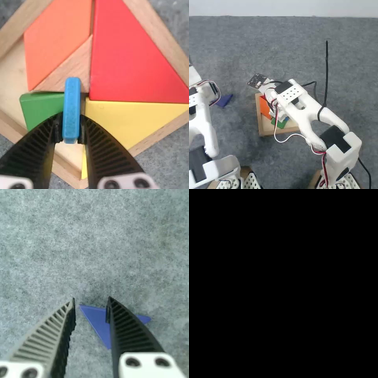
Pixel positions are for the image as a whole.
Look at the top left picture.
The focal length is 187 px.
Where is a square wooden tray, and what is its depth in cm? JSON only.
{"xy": [5, 39], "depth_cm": 10.5}
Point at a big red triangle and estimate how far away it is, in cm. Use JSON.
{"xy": [125, 60], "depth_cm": 10.7}
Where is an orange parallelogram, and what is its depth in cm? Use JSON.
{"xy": [57, 35], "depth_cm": 10.2}
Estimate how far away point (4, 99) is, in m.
0.124
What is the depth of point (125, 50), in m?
0.104
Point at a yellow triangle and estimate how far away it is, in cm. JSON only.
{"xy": [129, 122], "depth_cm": 12.3}
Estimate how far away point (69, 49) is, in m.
0.104
